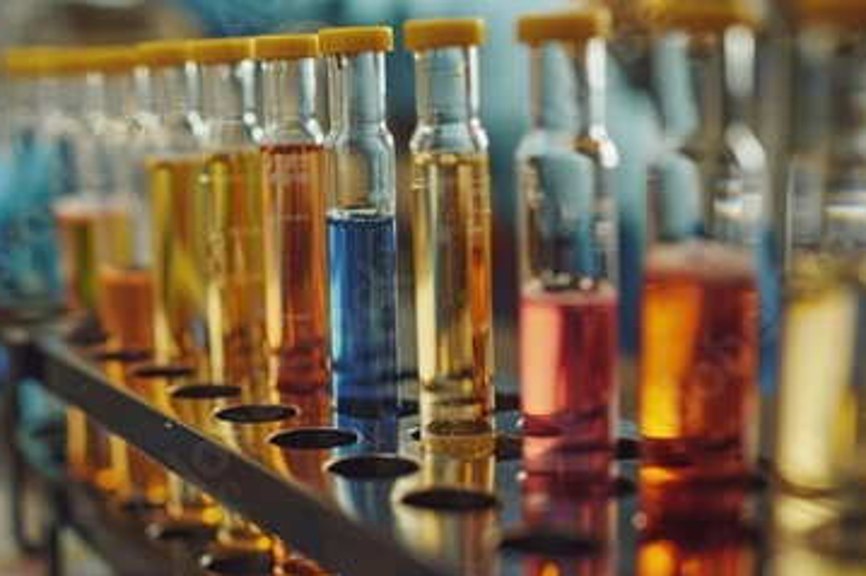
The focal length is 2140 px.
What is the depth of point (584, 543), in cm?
32.5
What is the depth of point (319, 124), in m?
0.405
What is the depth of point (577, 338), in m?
0.347
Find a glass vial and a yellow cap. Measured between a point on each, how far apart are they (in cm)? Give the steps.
Glass vial: at (570, 247), depth ≈ 35.5 cm
Yellow cap: at (565, 25), depth ≈ 34.4 cm
Difference across the image ≈ 3.5 cm
Depth difference = 35.5 − 34.4 = 1.1 cm
Straight-line distance = √(difference across the image² + depth difference²) = √(3.5² + 1.1²) = 3.7 cm
